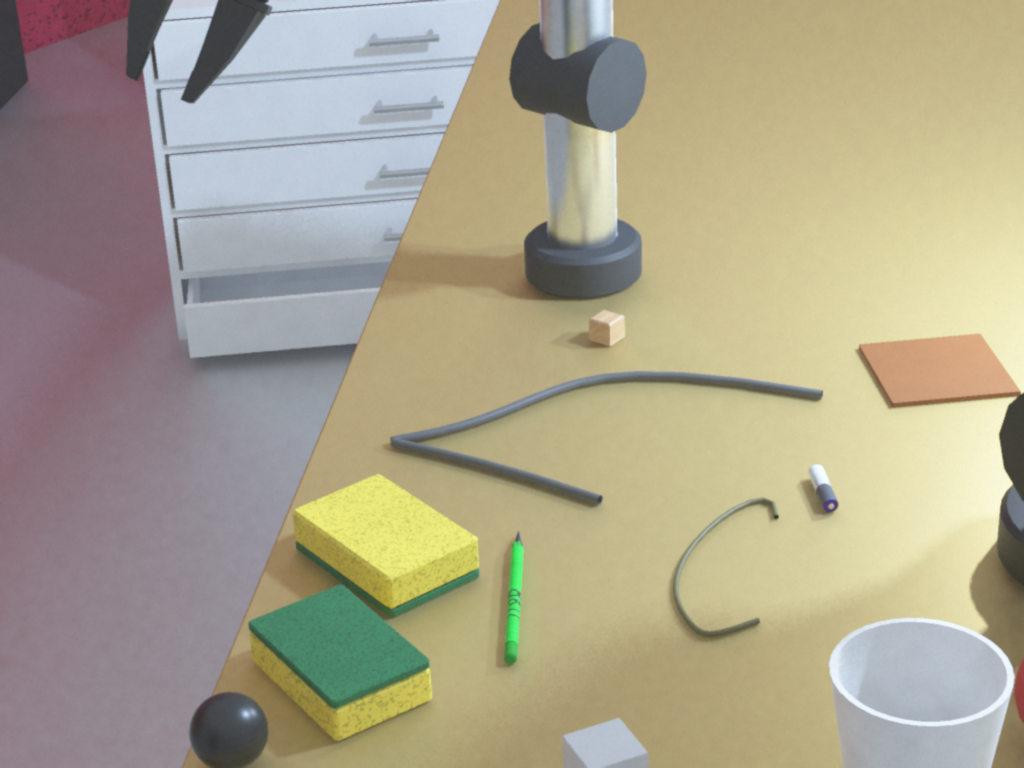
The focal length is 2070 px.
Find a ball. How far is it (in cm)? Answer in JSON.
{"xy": [228, 731], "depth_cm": 110.2}
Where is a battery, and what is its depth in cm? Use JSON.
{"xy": [823, 488], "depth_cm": 134.0}
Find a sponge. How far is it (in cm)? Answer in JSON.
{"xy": [386, 545], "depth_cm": 126.6}
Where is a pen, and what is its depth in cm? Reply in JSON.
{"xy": [514, 601], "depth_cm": 124.6}
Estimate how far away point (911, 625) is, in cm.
105.9
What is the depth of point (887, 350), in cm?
152.0
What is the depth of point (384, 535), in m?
1.276
